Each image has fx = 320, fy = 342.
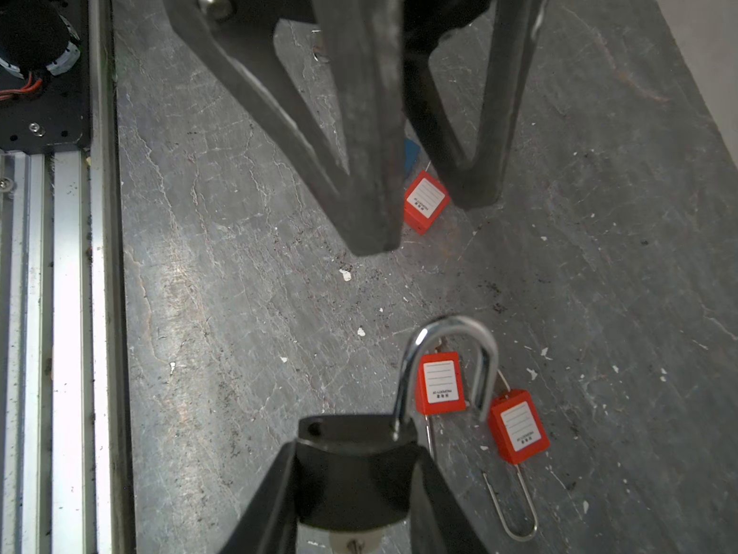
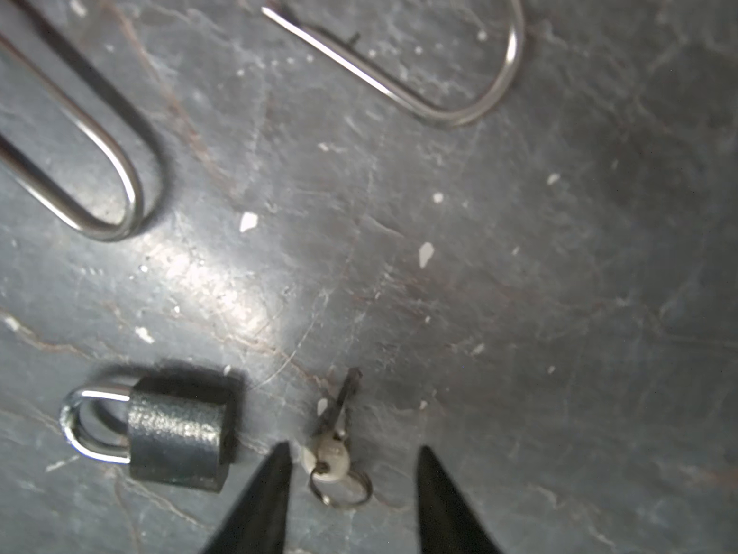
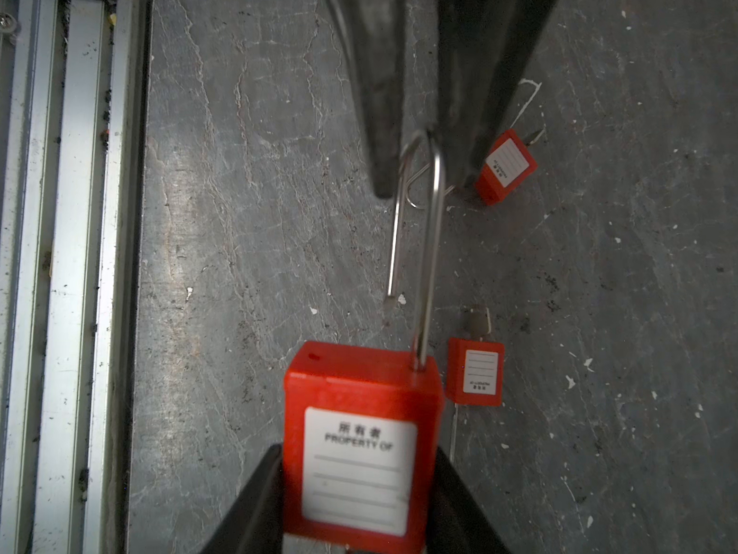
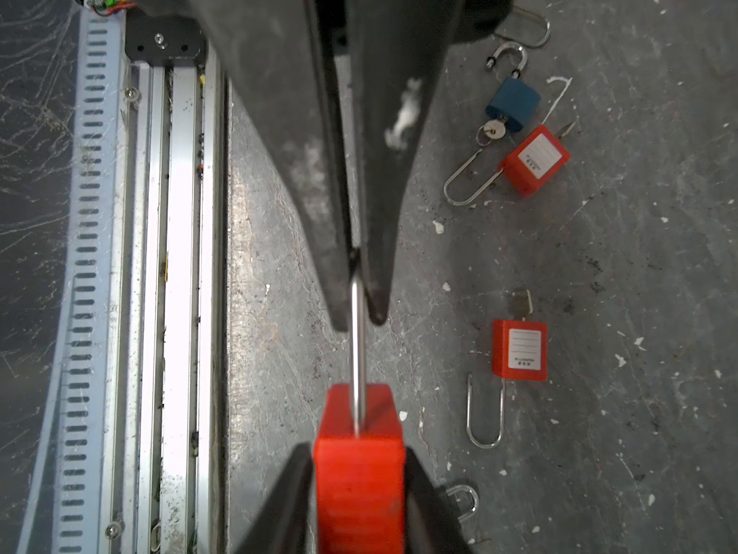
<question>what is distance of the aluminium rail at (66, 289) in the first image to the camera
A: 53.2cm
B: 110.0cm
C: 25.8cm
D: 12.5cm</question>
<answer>C</answer>
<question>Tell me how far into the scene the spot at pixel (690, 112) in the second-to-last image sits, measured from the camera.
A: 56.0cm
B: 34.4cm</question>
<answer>B</answer>
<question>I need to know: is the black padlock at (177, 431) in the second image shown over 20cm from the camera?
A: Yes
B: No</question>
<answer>B</answer>
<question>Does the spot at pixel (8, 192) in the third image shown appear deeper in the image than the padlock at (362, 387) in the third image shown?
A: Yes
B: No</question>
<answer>A</answer>
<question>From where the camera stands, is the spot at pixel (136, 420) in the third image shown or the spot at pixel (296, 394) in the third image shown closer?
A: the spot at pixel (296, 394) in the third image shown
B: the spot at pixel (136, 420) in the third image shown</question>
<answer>A</answer>
